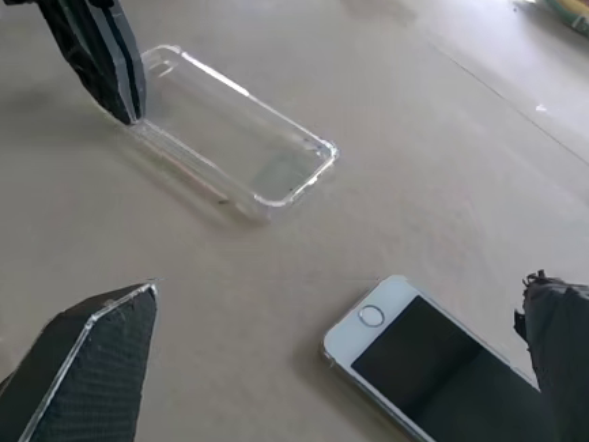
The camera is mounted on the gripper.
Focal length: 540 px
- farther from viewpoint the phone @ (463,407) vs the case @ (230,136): The case
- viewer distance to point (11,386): 6 cm
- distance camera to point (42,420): 6 cm
